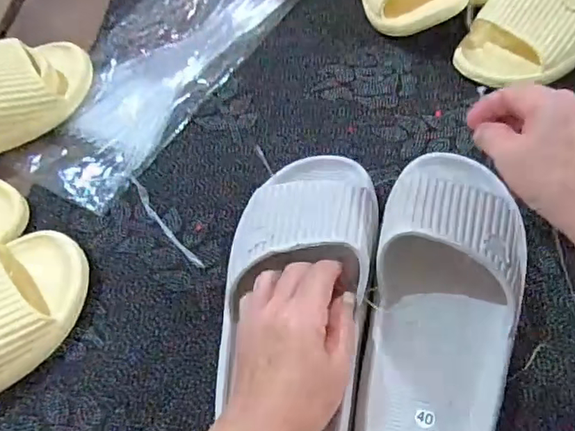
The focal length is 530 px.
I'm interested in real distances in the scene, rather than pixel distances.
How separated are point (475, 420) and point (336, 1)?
18.51 inches

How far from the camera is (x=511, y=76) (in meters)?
0.505

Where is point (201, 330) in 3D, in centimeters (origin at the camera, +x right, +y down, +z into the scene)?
(-6.4, 8.8, 41.2)

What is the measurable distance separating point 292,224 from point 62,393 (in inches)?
8.00

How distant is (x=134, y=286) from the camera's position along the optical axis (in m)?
0.434

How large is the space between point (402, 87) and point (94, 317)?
350 mm

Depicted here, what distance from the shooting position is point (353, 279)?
14.33 inches

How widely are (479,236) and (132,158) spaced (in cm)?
31.5

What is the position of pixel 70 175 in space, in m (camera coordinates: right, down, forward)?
(-0.193, -0.035, 0.506)

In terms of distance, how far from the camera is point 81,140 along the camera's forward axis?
0.523 meters

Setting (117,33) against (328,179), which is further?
(117,33)

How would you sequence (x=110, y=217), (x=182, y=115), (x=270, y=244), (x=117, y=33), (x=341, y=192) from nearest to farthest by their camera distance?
1. (x=270, y=244)
2. (x=341, y=192)
3. (x=110, y=217)
4. (x=182, y=115)
5. (x=117, y=33)

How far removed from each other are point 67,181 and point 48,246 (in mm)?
82

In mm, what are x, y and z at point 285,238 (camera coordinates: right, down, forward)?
(-1, 16, 366)

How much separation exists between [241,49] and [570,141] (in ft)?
1.211

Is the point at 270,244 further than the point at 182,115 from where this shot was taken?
No

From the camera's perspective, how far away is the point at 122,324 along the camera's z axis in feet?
1.374

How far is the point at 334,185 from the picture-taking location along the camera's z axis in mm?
415

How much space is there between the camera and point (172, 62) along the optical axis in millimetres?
559

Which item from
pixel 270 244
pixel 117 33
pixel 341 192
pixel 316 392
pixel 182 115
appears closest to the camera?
pixel 316 392

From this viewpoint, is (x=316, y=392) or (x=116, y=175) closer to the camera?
(x=316, y=392)

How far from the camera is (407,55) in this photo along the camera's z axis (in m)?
0.551

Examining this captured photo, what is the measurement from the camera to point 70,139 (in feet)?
1.731
